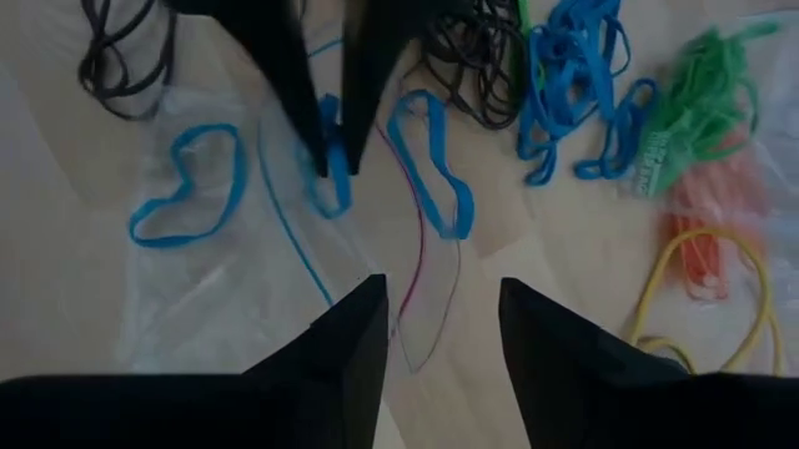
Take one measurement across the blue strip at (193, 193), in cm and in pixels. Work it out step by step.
Actual size ≈ 6.8 cm
Opposite edges: (163, 247), (233, 126)
Size in the image = √((233 - 163)² + (247 - 126)²) = 140 px
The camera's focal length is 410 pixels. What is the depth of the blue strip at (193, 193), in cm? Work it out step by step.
Distance = focal length · actual size / size in the image = 410 · 6.8 / 140 = 19.9 cm
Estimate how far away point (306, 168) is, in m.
0.214
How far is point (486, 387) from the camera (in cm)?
24.2
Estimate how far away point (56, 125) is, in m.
0.181
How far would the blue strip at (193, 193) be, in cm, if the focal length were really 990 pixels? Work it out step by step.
Distance = focal length · actual size / size in the image = 990 · 6.8 / 140 = 48.1 cm
